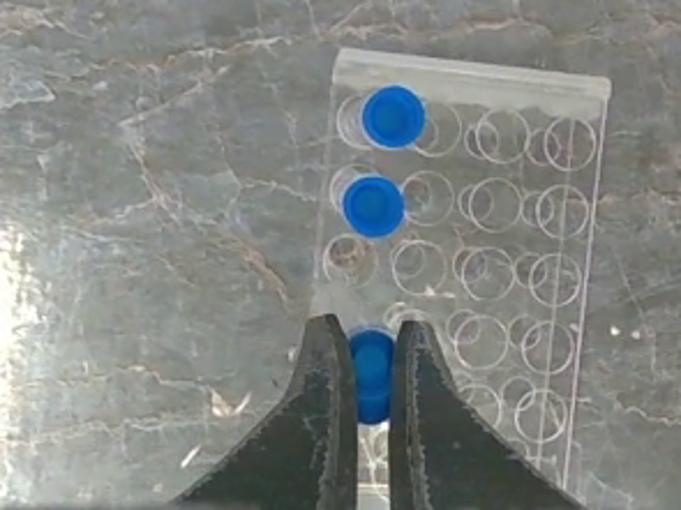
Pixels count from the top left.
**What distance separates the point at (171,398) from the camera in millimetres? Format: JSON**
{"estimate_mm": 275}

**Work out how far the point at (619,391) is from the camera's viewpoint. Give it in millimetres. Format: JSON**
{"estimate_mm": 284}

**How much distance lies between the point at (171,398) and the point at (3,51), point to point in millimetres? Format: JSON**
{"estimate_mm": 113}

